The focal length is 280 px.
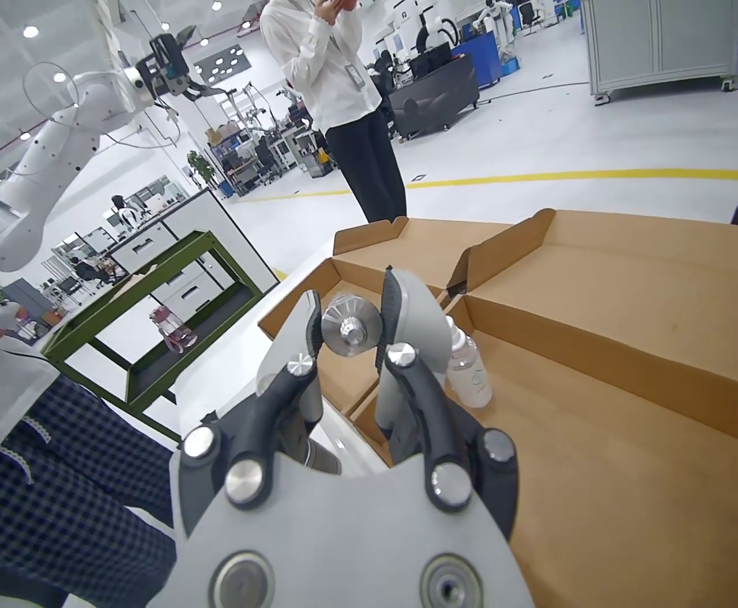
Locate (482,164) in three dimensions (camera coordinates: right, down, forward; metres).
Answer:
(1.012, -1.051, 2.168)

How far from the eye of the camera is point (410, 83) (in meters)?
3.116

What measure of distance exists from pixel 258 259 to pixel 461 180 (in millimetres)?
1705

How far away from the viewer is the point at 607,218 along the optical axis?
375 mm

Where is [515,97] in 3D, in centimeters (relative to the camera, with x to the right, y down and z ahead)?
(191.5, -239.1, 313.3)

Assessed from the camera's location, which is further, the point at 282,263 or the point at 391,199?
the point at 282,263

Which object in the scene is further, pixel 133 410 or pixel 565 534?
pixel 133 410

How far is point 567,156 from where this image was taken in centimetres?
171.3

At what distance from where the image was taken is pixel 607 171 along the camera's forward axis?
4.672ft

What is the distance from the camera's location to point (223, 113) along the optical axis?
531.7 cm

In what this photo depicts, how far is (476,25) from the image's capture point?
12.674ft

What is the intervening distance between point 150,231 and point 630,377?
2142 mm

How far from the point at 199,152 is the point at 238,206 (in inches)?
53.42

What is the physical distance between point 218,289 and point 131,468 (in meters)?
1.470

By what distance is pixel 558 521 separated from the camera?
0.696 feet

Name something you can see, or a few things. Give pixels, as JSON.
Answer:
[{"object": "green metal rack", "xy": [150, 299]}]

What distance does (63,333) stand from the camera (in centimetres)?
95.7

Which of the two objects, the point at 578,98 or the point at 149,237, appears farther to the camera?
the point at 578,98
